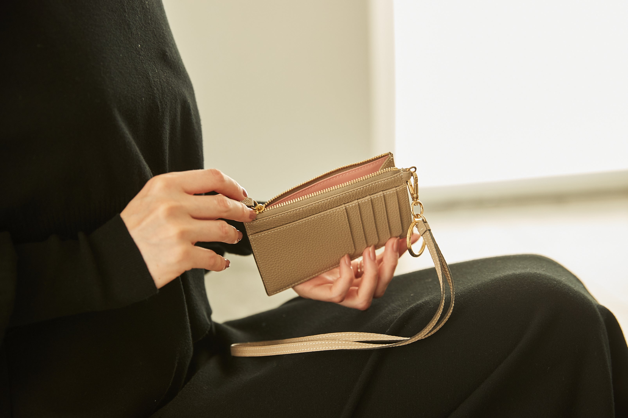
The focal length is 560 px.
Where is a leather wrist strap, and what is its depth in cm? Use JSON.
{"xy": [359, 337], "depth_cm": 45.6}
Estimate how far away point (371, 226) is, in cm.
54.2
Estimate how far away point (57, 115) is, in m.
0.410
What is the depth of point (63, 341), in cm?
42.3
